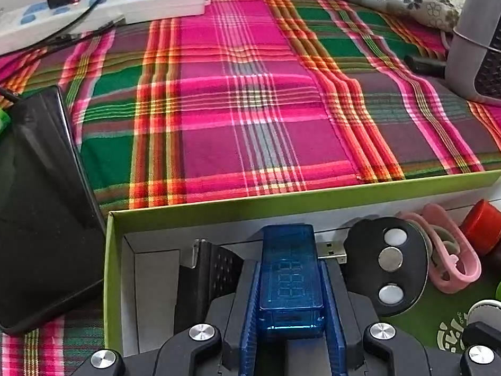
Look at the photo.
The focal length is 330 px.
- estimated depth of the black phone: 122 mm
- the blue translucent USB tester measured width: 21 mm
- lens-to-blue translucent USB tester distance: 109 mm
